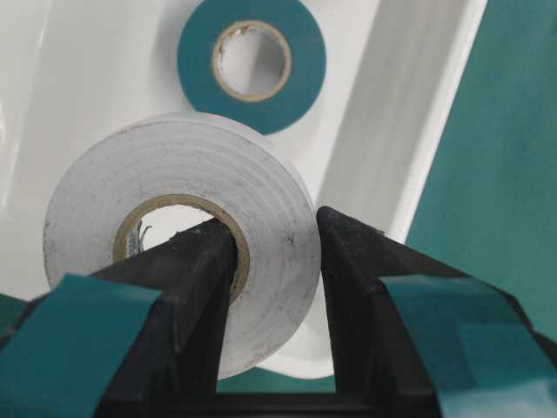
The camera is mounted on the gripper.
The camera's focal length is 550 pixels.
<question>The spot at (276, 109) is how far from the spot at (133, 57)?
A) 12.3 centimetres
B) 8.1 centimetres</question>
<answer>B</answer>
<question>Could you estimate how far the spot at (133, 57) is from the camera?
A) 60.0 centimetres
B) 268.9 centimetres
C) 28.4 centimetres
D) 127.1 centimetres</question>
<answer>C</answer>
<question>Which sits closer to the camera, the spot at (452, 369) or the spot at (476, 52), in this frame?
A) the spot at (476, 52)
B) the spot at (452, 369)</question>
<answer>B</answer>
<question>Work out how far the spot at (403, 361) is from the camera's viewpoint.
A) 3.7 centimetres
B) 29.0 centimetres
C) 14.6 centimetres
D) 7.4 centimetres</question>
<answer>D</answer>
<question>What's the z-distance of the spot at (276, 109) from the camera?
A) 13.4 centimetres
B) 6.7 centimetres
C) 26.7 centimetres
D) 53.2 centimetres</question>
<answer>C</answer>
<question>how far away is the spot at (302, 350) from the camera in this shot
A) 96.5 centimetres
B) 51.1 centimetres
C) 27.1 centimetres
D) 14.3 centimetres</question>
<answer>C</answer>
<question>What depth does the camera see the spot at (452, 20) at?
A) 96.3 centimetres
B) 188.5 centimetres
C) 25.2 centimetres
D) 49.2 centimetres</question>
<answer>C</answer>
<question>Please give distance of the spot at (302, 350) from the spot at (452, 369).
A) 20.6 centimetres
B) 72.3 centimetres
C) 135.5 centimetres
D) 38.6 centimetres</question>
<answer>A</answer>
